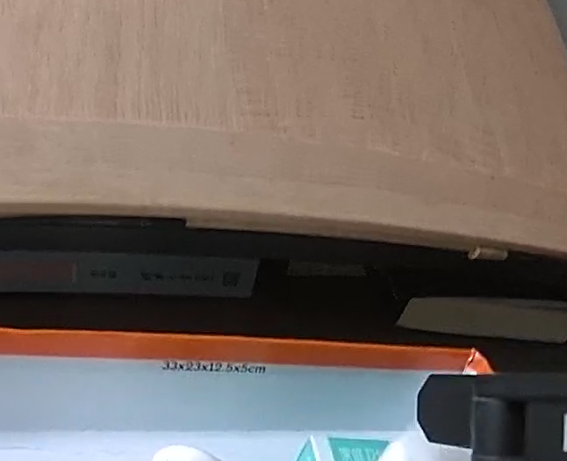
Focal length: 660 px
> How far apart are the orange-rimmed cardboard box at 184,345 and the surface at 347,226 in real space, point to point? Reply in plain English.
Measured point to point, the orange-rimmed cardboard box at 184,345 and the surface at 347,226 are 7.5 cm apart.
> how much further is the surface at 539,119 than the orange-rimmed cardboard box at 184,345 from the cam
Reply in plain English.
From the camera, the surface at 539,119 is more distant than the orange-rimmed cardboard box at 184,345 by 11.9 cm.
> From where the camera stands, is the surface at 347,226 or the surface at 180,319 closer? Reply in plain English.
When the surface at 347,226 and the surface at 180,319 are compared by distance to the camera, the closer is the surface at 347,226.
